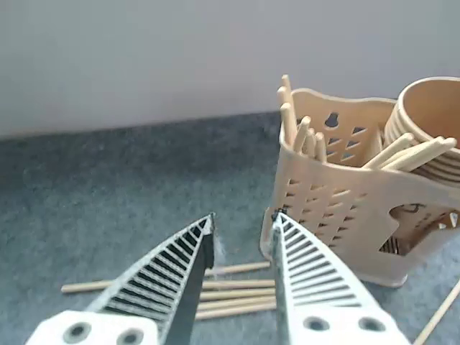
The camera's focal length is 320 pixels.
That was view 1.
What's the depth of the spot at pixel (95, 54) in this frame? 0.375m
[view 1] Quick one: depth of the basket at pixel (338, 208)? 0.238m
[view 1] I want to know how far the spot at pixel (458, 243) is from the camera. 0.343m
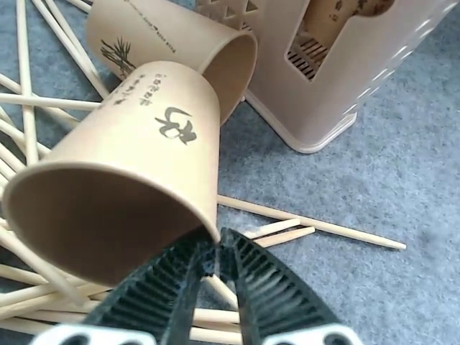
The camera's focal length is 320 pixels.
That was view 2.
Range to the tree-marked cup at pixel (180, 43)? 0.167m
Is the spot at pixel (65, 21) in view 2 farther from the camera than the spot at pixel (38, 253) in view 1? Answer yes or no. no
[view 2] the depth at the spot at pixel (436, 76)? 0.302m
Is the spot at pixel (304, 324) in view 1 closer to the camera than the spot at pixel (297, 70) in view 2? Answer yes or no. yes
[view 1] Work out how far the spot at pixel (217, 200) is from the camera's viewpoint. 0.378m
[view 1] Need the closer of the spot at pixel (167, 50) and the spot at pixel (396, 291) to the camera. the spot at pixel (396, 291)
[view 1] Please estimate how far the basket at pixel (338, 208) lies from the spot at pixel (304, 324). 0.174m
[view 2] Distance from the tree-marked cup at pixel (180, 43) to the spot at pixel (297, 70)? 0.070m
